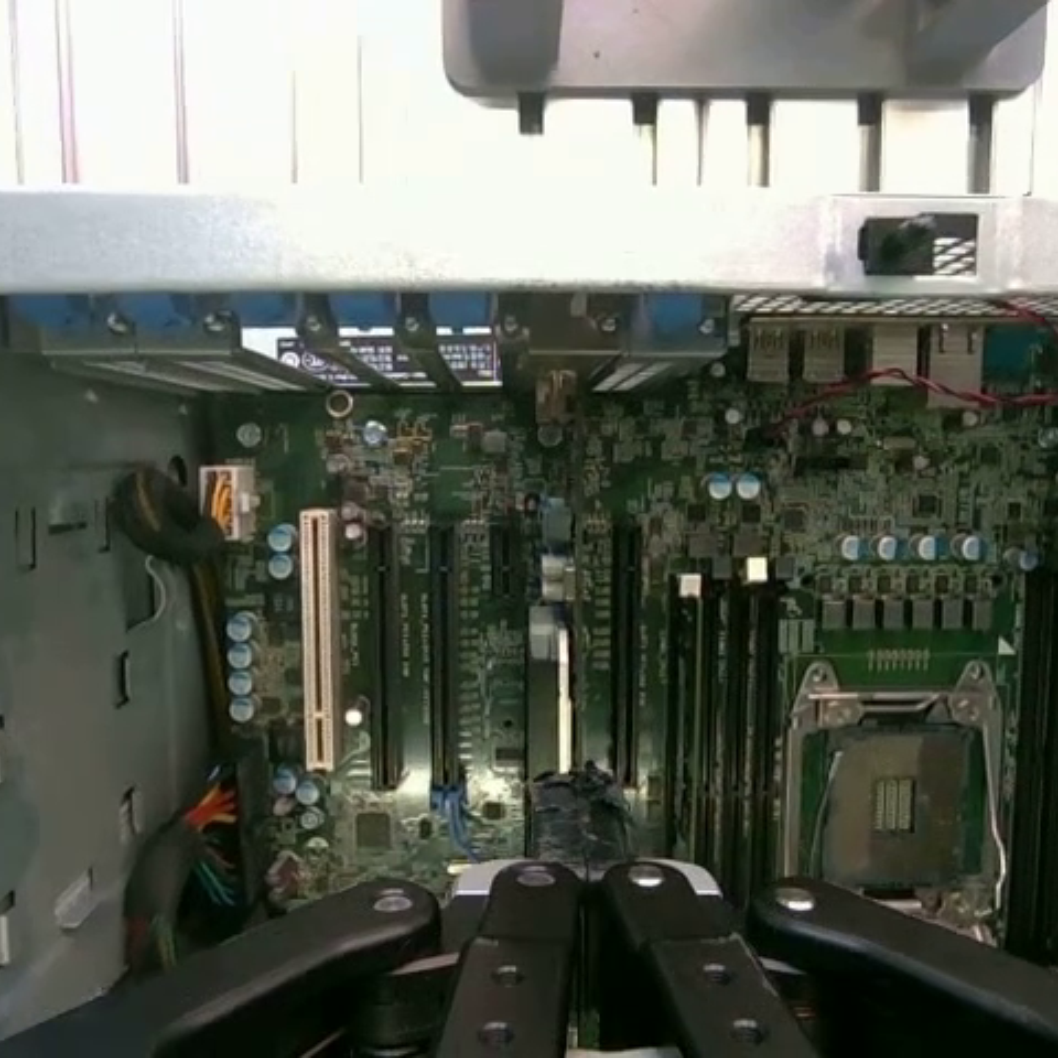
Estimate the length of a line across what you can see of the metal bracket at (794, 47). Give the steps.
Real size ≈ 20.8 cm
Edge pixels: (444, 47), (1043, 47)
Size in pixels = 1043 - 444 = 599 px
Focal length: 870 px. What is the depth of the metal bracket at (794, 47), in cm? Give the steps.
Depth = focal length * real size / size in pixels = 870 * 20.8 / 599 = 30.2 cm
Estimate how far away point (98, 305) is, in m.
0.175
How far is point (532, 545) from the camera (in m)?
0.293
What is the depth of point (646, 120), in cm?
30.3
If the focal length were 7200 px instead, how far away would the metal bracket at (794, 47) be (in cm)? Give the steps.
Depth = focal length * real size / size in pixels = 7200 * 20.8 / 599 = 250.0 cm
